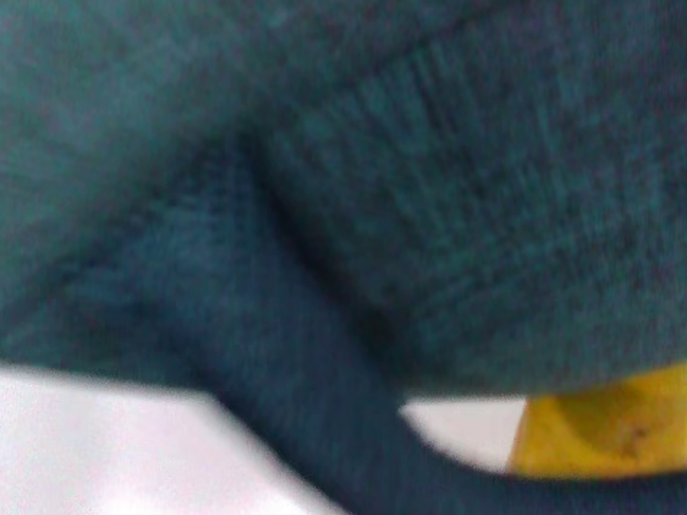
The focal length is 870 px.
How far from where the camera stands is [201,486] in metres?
0.27

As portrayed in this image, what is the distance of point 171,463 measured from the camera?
0.902 feet

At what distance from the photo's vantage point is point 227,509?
0.27 metres

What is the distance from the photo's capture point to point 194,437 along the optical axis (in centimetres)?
27.2

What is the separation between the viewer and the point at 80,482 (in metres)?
0.28

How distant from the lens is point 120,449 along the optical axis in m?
0.28

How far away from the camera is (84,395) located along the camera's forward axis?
286 millimetres

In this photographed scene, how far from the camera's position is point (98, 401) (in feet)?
0.93
